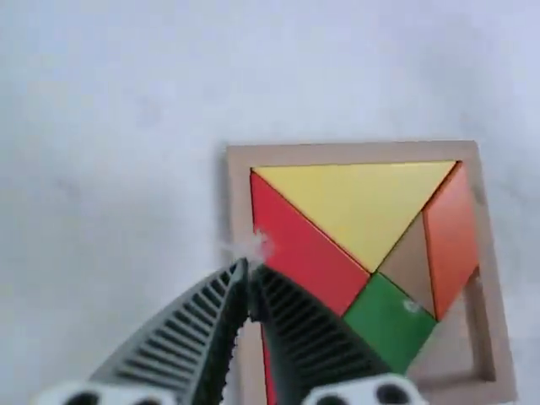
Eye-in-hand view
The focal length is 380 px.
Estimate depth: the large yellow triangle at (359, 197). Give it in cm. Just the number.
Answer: 16
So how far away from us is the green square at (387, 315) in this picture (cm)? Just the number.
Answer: 16
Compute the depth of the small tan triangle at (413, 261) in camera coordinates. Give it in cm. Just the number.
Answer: 16
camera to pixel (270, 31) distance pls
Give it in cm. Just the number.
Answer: 18
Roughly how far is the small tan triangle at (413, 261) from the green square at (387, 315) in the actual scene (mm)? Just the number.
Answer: 26
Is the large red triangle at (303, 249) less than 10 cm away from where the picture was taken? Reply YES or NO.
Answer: NO
